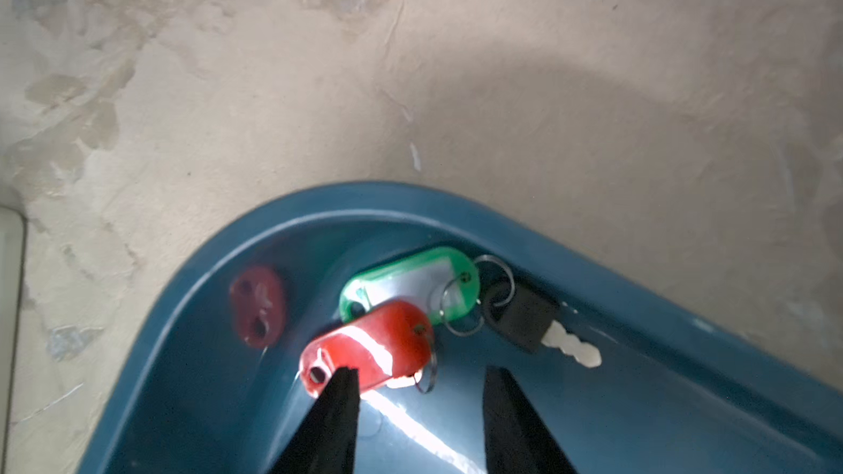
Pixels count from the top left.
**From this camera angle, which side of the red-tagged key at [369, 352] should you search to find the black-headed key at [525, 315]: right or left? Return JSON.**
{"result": "right"}

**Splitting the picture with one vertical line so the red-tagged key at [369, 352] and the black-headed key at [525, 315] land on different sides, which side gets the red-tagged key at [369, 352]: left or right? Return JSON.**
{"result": "left"}

